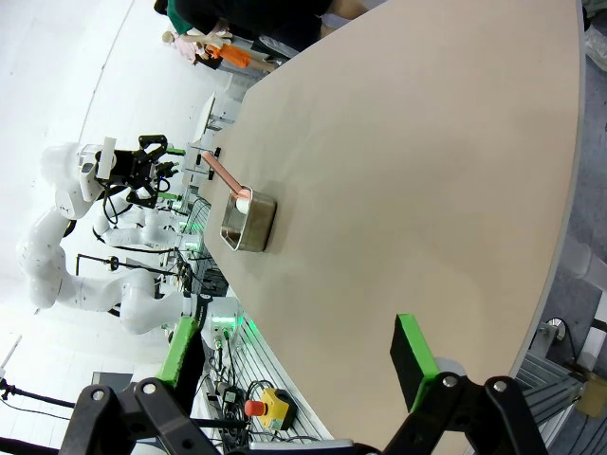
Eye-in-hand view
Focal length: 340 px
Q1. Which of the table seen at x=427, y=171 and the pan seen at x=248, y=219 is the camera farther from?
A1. The pan.

